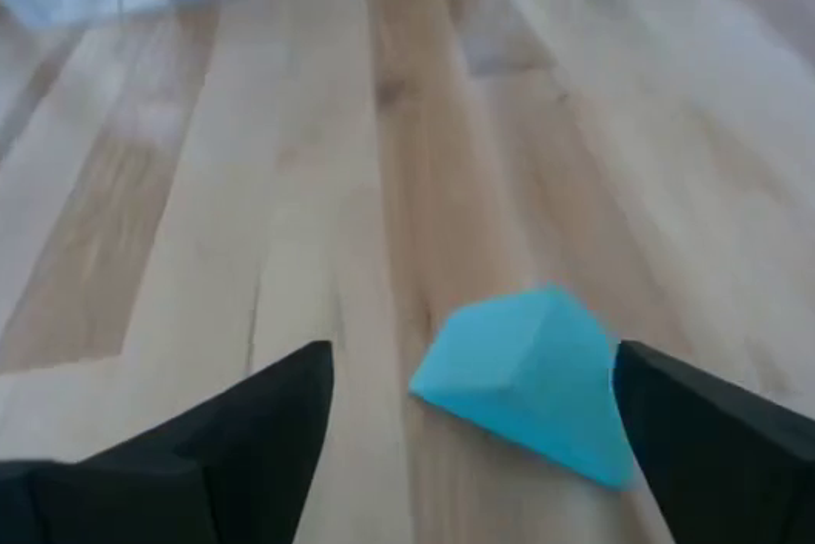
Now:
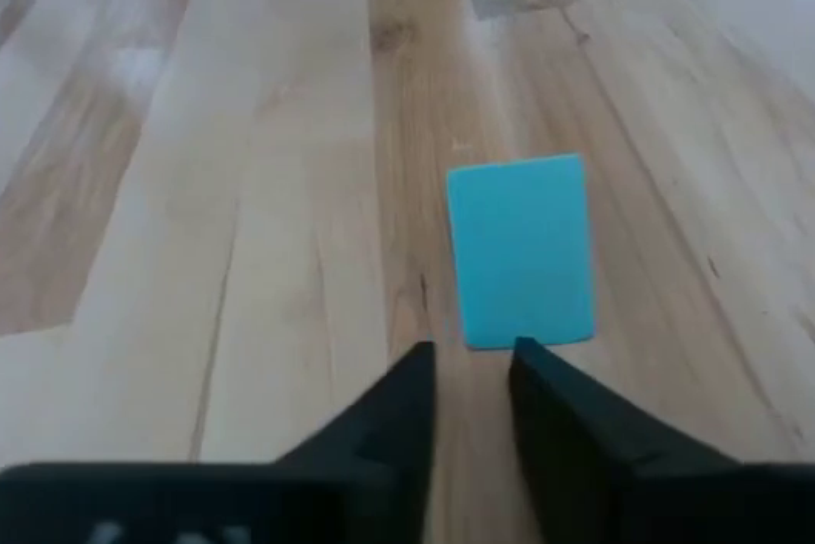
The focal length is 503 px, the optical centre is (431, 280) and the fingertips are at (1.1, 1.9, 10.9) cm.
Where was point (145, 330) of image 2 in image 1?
[187, 358]
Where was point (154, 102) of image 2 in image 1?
[182, 155]
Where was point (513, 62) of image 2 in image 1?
[504, 117]
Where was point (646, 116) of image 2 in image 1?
[620, 167]
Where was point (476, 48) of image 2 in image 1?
[471, 104]
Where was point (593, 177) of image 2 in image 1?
[578, 222]
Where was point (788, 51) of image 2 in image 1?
[741, 114]
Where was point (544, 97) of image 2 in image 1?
[532, 149]
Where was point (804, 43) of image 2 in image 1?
[755, 108]
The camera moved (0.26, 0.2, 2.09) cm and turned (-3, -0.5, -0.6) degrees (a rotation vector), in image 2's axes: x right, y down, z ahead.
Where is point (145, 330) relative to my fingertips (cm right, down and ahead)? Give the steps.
In image 1: (187, 358)
Lens distortion: small
Corrected for the turn = (187, 358) rotated by (3, 0.5, 0.6) degrees = (193, 328)
Shift in x = 193 - 145 = 48 px
Pixels from centre = 193 - 431 = -238 px
Depth = (focal length · move right - pixels from centre · move ahead) / shift = (503 · 0.26 - (-238) · 2.09) / 48 = (130.78 - (-497.42)) / 48 = 628.2 / 48 = 13.1 cm
Right of the camera = (x - centre x) · depth / focal length = (145 - 431) · 13.1 / 503 = -7.4 cm
Down from the camera = (y - centre y) · depth / focal length = (330 - 280) · 13.1 / 503 = 1.3 cm
From the fingertips = (right, down, depth) - fingertips = (-7.4, 1.3, 13.1) - (1.1, 1.9, 10.9) = (-8.5, -0.6, 2.2) cm
Is that point where the fingertips would close? no
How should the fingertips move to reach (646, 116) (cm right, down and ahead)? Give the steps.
In image 1: (620, 167)
Lens distortion: small
Corrected for the turn = (620, 167) rotated by (3, 0.5, 0.6) degrees = (629, 141)
Shift in y = 141 - 116 = 25 px
Pixels from centre = 141 - 280 = -139 px
Depth = (focal length · move down - pixels from centre · move ahead) / shift = (503 · 0.2 - (-139) · 2.09) / 25 = (100.6 - (-290.51)) / 25 = 391.11 / 25 = 15.6 cm
Right of the camera = (x - centre x) · depth / focal length = (646 - 431) · 15.6 / 503 = 6.7 cm
Down from the camera = (y - centre y) · depth / focal length = (116 - 280) · 15.6 / 503 = -5.1 cm
From the fingertips = (right, down, depth) - fingertips = (6.7, -5.1, 15.6) - (1.1, 1.9, 10.9) = (5.6, -7.0, 4.7) cm
Is that point where the fingertips would close? no
